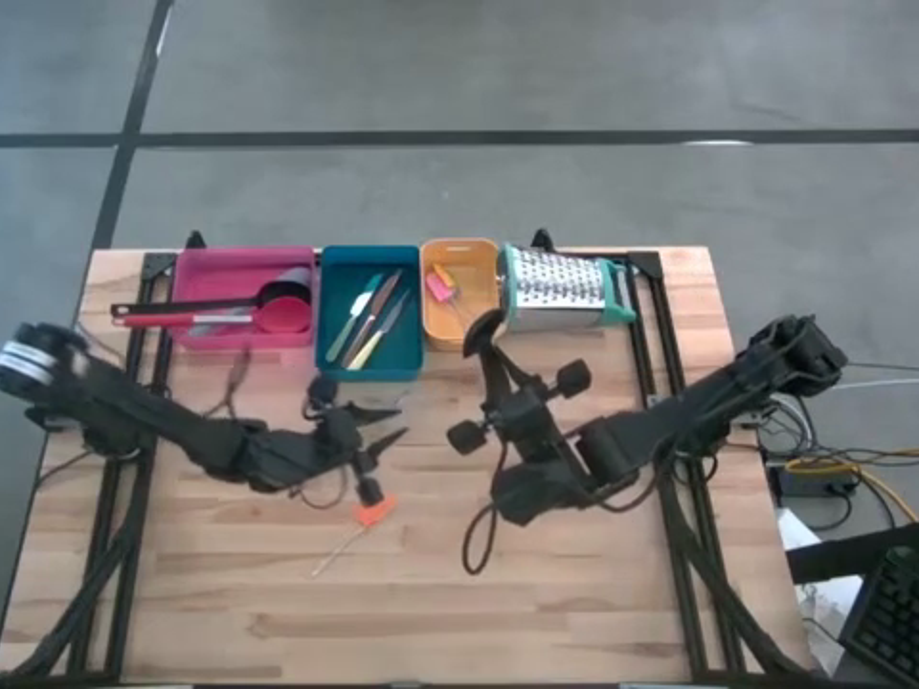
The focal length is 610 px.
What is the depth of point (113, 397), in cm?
68.3
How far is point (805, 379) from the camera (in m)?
0.642
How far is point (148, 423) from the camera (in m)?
0.705
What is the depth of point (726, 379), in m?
0.647
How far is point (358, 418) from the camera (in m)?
0.808
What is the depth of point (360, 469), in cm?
79.3
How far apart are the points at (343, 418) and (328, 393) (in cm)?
6.8
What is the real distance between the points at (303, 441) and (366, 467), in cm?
8.9
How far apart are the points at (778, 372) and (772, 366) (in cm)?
0.8
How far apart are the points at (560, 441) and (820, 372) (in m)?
0.290
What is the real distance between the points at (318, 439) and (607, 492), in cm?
34.8
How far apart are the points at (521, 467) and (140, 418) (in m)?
0.431
